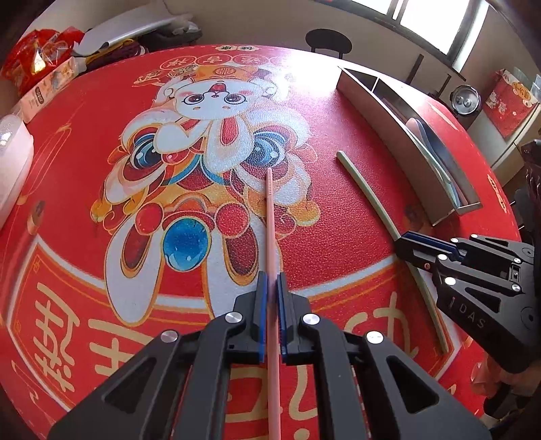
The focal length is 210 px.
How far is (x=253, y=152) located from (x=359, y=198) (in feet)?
0.344

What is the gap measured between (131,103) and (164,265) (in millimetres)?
250

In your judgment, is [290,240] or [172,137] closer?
[290,240]

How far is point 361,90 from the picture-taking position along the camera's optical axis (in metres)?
0.227

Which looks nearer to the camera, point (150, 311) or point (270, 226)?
point (150, 311)

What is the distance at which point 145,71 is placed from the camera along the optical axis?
0.880 feet

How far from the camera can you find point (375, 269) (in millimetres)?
143

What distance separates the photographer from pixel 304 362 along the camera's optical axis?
0.067 meters

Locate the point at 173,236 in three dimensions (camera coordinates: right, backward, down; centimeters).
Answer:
(-6.7, -13.6, 0.8)

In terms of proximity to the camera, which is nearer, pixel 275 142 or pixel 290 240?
pixel 290 240

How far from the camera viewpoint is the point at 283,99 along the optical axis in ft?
0.774

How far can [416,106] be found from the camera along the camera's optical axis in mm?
340

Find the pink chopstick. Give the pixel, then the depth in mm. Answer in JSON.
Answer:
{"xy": [270, 216], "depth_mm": 150}

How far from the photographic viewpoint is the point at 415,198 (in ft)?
0.611

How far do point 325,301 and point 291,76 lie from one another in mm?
333

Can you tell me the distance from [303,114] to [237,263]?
191 mm

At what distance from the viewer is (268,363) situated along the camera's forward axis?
10.5cm

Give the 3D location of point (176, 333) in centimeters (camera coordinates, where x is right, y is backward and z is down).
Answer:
(-3.5, -6.5, 4.1)
